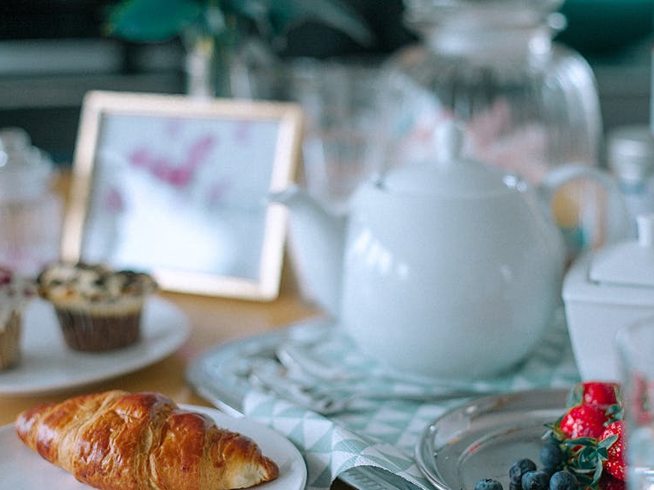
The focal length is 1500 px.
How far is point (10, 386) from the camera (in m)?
0.990
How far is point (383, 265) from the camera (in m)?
0.970
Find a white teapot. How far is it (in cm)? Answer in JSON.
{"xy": [441, 262], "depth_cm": 95.4}
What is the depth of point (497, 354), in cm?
97.5
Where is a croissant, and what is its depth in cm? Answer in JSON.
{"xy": [142, 444], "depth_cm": 83.8}
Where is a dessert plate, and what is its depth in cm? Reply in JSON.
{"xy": [496, 451], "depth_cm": 88.2}
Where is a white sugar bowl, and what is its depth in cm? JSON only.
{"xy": [632, 292], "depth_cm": 92.4}
